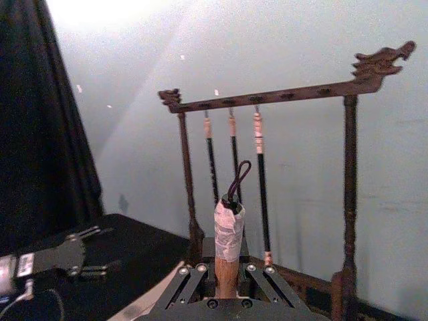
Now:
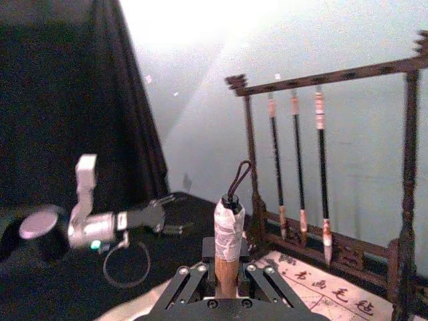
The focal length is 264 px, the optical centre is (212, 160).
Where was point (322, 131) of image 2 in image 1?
[261, 156]
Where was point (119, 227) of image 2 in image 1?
[21, 274]
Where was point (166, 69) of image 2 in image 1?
[97, 78]
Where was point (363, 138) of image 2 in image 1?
[302, 160]
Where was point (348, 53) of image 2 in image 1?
[285, 72]
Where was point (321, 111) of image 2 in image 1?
[260, 134]
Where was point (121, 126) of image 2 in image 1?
[44, 141]
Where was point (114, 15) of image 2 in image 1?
[36, 13]
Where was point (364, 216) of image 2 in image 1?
[305, 240]
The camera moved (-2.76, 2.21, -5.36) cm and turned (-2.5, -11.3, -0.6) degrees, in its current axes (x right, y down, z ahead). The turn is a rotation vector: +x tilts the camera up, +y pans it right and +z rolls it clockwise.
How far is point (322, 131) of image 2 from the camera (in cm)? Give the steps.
Same point in image 1: (261, 156)
Lens distortion: small
Without the rotation = (261, 156) rotated by (2.5, 11.3, 0.6) degrees = (318, 145)
Parallax in y = 145 - 131 = 14 px
Pixels from centre = 145 - 160 = -15 px
Depth = (focal length * move down - pixels from centre * move ahead) / parallax = (264 * 2.21 - (-15) * (-5.36)) / 14 = (583.44 - 80.4) / 14 = 503.04 / 14 = 35.9 cm
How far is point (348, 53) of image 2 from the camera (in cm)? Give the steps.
Same point in image 1: (285, 72)
Lens distortion: small
Without the rotation = (285, 72) rotated by (2.5, 11.3, 0.6) degrees = (348, 52)
Parallax in y = 52 - 53 = -1 px, too small to triangulate
Depth: about 43.5 cm
